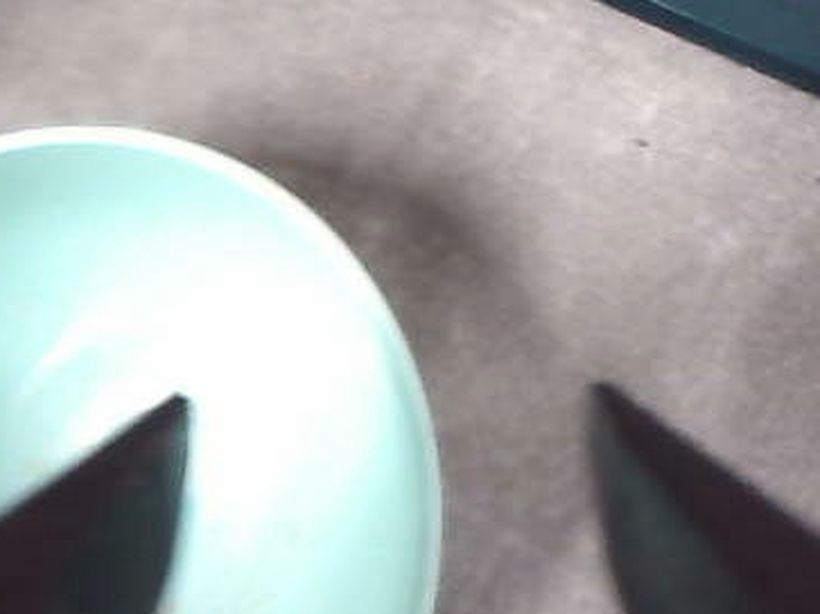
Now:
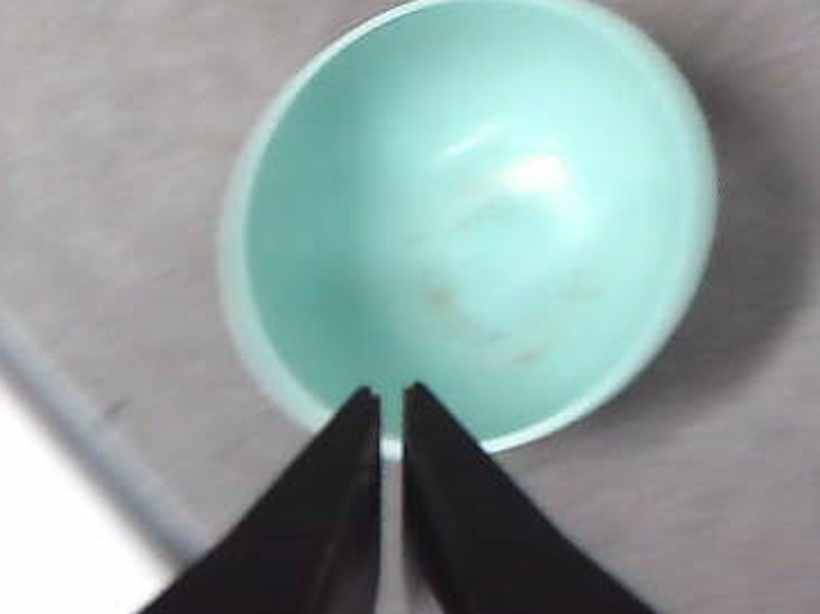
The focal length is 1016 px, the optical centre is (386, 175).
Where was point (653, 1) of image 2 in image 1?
[335, 80]
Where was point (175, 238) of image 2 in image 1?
out of view
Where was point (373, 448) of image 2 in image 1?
on the gripper
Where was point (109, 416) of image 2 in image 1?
out of view
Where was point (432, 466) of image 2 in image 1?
on the gripper
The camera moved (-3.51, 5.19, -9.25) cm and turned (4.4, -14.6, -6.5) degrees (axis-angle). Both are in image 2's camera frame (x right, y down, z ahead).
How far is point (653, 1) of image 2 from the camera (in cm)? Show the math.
In image 1: (335, 80)
Lens distortion: small
With the camera's turn undone = (335, 80) rotated by (-4.4, 14.6, 6.5) degrees = (603, 167)
Disparity in y = 167 − 1 = 166 px
Pixels from centre = 167 − 175 = -8 px
Depth = (focal length × move down − pixels from centre × move ahead) ÷ disparity = (1016 × 5.19 − (-8) × (-9.25)) ÷ 166 = (5273.04 − 74) ÷ 166 = 5199.04 ÷ 166 = 31.3 cm
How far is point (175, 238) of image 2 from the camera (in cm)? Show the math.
In image 1: out of view, so can't triangulate
Depth ≈ 33.8 cm
